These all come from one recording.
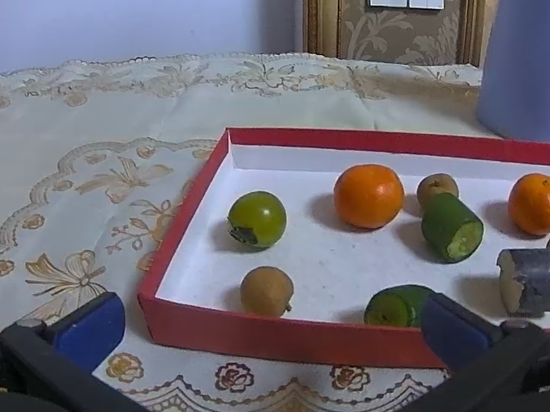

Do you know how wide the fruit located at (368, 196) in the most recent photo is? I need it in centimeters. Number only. 4.6
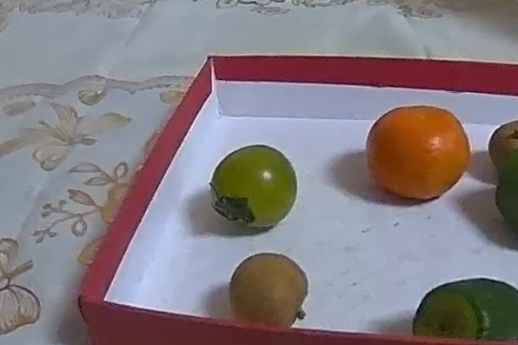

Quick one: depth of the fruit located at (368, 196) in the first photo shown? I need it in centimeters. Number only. 26.9
